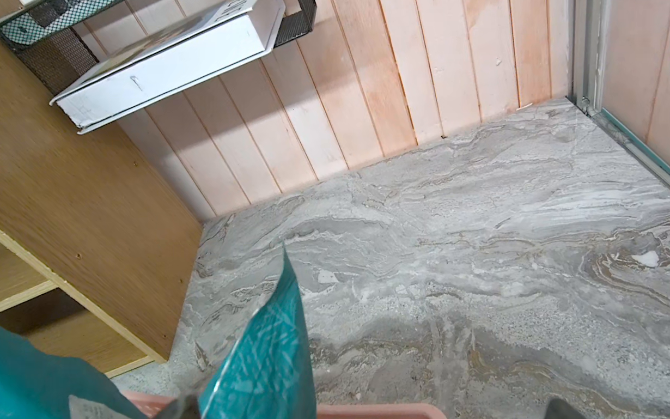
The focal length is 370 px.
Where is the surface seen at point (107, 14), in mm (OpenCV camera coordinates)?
(-318, -259, 554)

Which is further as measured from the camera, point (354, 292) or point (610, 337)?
point (354, 292)

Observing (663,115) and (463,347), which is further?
(663,115)

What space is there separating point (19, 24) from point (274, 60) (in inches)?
11.34

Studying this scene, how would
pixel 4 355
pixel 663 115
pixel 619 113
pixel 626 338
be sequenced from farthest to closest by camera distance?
pixel 619 113
pixel 663 115
pixel 626 338
pixel 4 355

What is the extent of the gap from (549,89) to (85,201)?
2.261 feet

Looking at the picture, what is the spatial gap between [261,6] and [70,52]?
0.275 metres

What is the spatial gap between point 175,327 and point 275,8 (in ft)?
1.391

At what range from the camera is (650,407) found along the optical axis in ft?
0.862

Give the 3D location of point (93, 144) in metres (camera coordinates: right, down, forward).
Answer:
(-0.312, -0.080, 0.513)

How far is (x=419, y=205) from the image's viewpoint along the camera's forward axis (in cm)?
52.8

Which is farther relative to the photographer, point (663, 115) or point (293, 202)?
point (293, 202)

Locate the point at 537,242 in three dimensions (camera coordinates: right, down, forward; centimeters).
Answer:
(23.8, 3.5, 40.5)

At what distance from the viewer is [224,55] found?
16.63 inches

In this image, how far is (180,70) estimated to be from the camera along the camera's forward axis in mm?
434

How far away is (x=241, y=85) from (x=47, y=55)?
9.18 inches

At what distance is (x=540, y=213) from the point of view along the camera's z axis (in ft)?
1.412

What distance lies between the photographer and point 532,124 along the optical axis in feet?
1.825

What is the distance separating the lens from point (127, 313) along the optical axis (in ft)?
1.550

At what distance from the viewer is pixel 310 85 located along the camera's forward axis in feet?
1.957

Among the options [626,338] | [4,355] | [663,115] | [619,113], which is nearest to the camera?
[4,355]

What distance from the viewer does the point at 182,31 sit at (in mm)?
460

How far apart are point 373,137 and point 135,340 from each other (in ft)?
1.458
